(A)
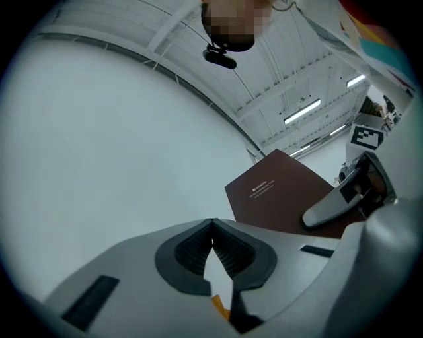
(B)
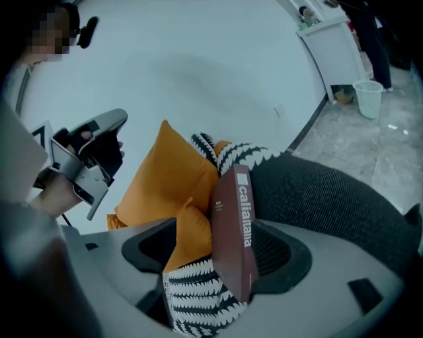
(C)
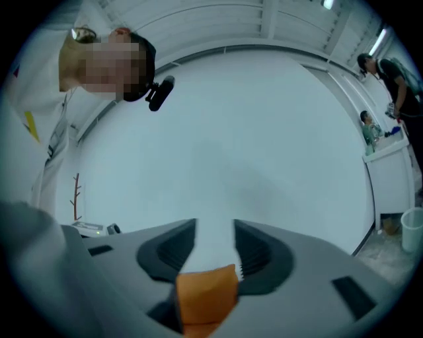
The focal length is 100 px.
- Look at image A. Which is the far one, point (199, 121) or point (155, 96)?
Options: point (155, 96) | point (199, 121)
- point (199, 121)
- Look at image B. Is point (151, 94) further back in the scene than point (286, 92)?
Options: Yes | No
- No
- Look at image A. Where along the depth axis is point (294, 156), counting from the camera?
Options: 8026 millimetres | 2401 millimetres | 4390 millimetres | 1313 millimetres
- 4390 millimetres
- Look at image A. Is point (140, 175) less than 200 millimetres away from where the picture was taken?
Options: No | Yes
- No
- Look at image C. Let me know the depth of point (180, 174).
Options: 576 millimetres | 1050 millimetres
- 576 millimetres
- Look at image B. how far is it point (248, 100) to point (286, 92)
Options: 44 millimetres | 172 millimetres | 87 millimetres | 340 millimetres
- 340 millimetres
